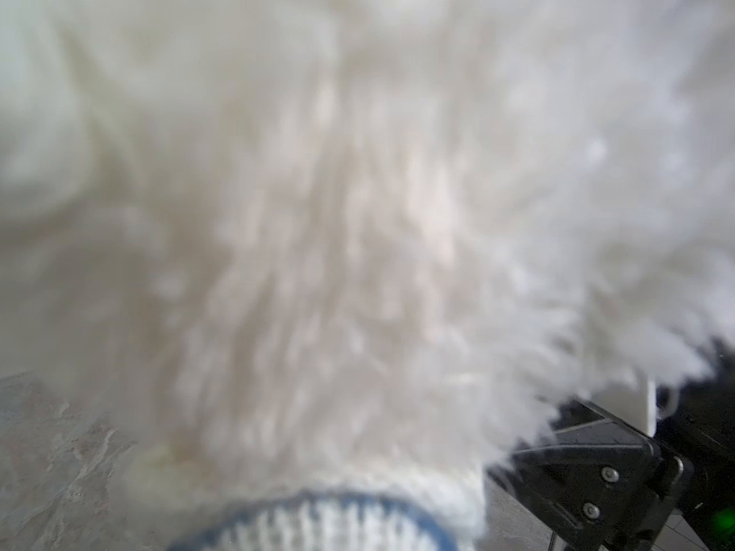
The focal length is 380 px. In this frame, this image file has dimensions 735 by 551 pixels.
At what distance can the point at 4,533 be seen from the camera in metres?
0.355

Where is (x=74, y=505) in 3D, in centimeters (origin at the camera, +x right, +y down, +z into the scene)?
(-34.7, 25.4, 40.2)

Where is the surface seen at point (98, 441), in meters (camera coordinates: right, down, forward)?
(-0.374, 0.214, 0.481)

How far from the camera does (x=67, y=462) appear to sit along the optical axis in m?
0.442

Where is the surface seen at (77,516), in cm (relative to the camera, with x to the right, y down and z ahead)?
(-33.7, 26.1, 39.4)

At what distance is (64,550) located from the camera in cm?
36.2

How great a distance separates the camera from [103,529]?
39.3cm

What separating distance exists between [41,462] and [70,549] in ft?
0.417

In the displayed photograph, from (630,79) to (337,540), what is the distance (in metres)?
0.072

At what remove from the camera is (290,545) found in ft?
0.191

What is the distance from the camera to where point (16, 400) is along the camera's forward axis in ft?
1.618

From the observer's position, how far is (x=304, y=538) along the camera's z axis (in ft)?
0.191

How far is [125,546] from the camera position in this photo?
0.386 metres

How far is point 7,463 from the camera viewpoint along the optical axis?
0.417m
